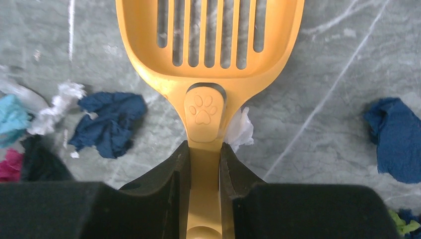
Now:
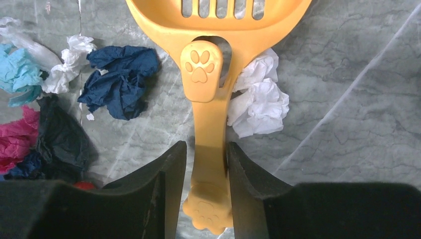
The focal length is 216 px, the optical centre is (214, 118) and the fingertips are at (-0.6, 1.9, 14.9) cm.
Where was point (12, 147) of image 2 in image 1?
out of view
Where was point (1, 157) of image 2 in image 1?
out of view
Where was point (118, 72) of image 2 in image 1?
[108, 116]
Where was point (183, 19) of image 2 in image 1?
[175, 68]
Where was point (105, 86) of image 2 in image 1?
[95, 130]
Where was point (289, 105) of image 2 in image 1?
[256, 142]
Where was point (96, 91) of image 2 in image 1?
[87, 134]
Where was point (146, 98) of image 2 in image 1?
[132, 137]
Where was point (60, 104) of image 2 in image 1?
[43, 144]
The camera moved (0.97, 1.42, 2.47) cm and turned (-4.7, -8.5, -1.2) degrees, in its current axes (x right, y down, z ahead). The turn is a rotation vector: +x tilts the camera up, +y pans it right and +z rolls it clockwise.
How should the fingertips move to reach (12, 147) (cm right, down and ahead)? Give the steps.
Match in image 1: out of view, so can't triangulate
Depth by eye ≈ 15.6 cm
Right of the camera ≈ -14.8 cm
Down from the camera ≈ 2.1 cm
From the fingertips = (right, down, depth) - fingertips = (-14.8, 2.1, 15.6) - (-0.6, 1.9, 14.9) = (-14.2, 0.2, 0.7) cm
Between the fingers? no
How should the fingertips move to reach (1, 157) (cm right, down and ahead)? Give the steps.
Match in image 1: out of view, so can't triangulate
Depth by eye ≈ 15.7 cm
Right of the camera ≈ -15.7 cm
Down from the camera ≈ 2.9 cm
From the fingertips = (right, down, depth) - fingertips = (-15.7, 2.9, 15.7) - (-0.6, 1.9, 14.9) = (-15.1, 1.0, 0.8) cm
Between the fingers? no
